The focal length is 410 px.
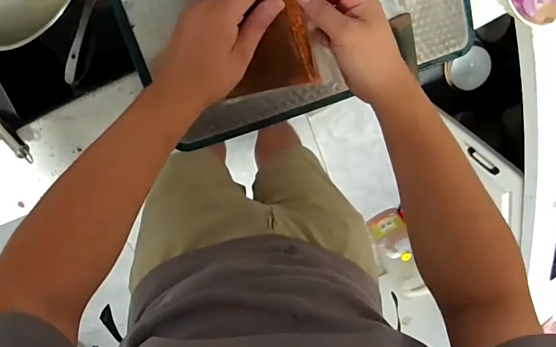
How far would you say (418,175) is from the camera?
0.349 m

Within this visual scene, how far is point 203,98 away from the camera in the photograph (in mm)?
346

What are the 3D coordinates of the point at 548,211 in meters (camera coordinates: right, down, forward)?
(0.580, 0.105, 0.753)

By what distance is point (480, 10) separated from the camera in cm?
50.1

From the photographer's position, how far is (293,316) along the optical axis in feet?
1.028

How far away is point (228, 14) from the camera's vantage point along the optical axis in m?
0.328

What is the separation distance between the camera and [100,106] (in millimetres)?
466

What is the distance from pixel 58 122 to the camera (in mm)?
473

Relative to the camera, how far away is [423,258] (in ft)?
1.216

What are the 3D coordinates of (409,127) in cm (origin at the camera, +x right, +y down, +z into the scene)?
(11.3, -3.7, 34.2)

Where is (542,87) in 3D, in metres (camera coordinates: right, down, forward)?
(0.456, -0.128, 0.592)

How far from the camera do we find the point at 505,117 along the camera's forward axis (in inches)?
48.13

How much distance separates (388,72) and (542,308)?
1.052 meters
